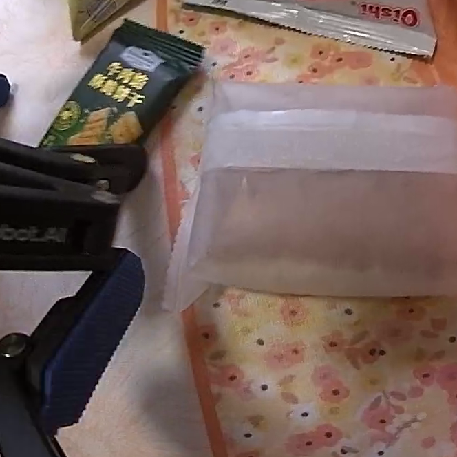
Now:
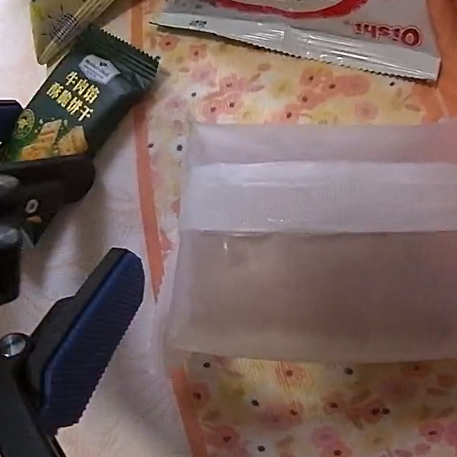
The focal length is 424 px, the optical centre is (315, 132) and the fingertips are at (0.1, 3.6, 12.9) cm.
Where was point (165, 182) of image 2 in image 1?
[186, 140]
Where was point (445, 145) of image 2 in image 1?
[439, 103]
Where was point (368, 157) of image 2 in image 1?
[372, 109]
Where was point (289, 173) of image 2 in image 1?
[302, 119]
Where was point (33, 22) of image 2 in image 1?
[71, 0]
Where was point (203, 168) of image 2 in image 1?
[227, 115]
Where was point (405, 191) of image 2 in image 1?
[403, 138]
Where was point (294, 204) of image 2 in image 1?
[307, 145]
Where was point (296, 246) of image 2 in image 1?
[307, 180]
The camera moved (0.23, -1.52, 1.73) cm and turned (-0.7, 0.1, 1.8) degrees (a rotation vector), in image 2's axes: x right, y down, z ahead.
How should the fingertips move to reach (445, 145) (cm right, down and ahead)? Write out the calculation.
In image 1: (439, 103)
Lens distortion: small
Without the rotation = (439, 103) rotated by (0.7, -0.1, -1.8) degrees = (437, 94)
Shift in y = 94 - 145 = -51 px
Pixels from centre = 94 - 132 = -38 px
Depth = (focal length · move down - pixels from centre · move ahead) / shift = (424 · (-1.52) - (-38) · 1.73) / (-51) = (-644.48 - (-65.74)) / (-51) = -578.74 / (-51) = 11.3 cm
Right of the camera = (x - centre x) · depth / focal length = (445 - 315) · 11.3 / 424 = 3.5 cm
Down from the camera = (y - centre y) · depth / focal length = (145 - 132) · 11.3 / 424 = 0.3 cm
Offset = (right, down, depth) - fingertips = (3.5, 0.3, 11.3) - (0.1, 3.6, 12.9) = (3.4, -3.3, -1.6) cm
Between the fingers? no
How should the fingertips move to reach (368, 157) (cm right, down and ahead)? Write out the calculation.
In image 1: (372, 109)
Lens distortion: small
Without the rotation = (372, 109) rotated by (0.7, -0.1, -1.8) degrees = (370, 102)
Shift in y = 102 - 157 = -55 px
Pixels from centre = 102 - 132 = -30 px
Depth = (focal length · move down - pixels from centre · move ahead) / shift = (424 · (-1.52) - (-30) · 1.73) / (-55) = (-644.48 - (-51.9)) / (-55) = -592.58 / (-55) = 10.8 cm
Right of the camera = (x - centre x) · depth / focal length = (368 - 315) · 10.8 / 424 = 1.4 cm
Down from the camera = (y - centre y) · depth / focal length = (157 - 132) · 10.8 / 424 = 0.6 cm
Offset = (right, down, depth) - fingertips = (1.4, 0.6, 10.8) - (0.1, 3.6, 12.9) = (1.3, -3.0, -2.1) cm
Between the fingers? no
